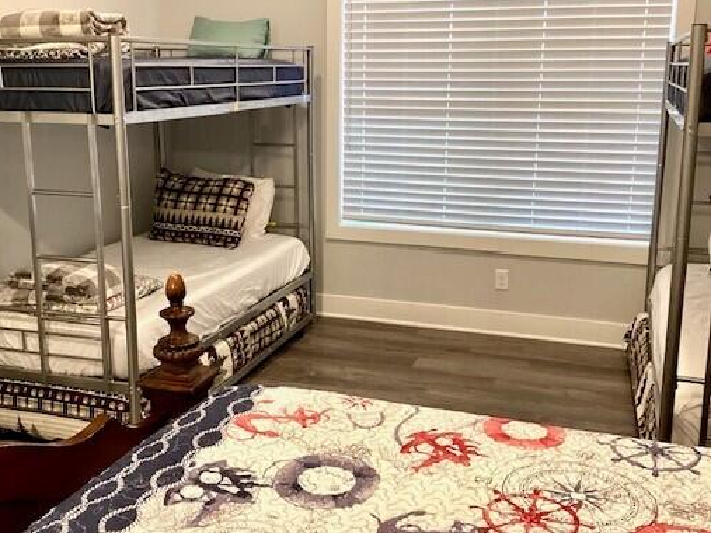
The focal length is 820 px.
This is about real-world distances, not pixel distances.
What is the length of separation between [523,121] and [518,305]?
3.21ft

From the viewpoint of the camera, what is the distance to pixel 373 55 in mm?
4451

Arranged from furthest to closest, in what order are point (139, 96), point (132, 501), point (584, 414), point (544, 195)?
point (544, 195) > point (584, 414) > point (139, 96) > point (132, 501)

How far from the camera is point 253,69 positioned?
3.77m

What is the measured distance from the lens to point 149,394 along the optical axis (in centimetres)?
186

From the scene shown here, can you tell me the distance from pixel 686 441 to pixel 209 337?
1888 mm

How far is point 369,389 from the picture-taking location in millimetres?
3762

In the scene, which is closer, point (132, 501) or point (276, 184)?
point (132, 501)

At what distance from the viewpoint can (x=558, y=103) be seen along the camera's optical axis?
13.8 feet

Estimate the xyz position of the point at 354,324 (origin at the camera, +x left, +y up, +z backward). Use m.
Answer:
(0.01, -0.33, -4.66)

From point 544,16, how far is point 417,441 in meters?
3.02

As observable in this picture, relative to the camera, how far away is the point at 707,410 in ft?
8.05

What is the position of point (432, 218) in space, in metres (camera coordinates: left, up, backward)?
(-0.43, 0.27, -4.56)

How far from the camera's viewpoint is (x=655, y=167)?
411cm

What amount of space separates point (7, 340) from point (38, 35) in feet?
3.82

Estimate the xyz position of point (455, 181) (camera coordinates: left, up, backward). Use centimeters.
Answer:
(-54, 46, -448)

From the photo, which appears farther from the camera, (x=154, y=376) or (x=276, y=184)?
(x=276, y=184)

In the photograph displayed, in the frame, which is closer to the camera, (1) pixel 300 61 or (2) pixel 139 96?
(2) pixel 139 96

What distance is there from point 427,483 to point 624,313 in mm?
3053

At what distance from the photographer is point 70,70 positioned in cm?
272

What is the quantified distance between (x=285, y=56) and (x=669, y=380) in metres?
2.89

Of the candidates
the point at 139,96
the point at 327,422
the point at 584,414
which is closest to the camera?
the point at 327,422

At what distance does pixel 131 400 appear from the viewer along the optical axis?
3.01 m
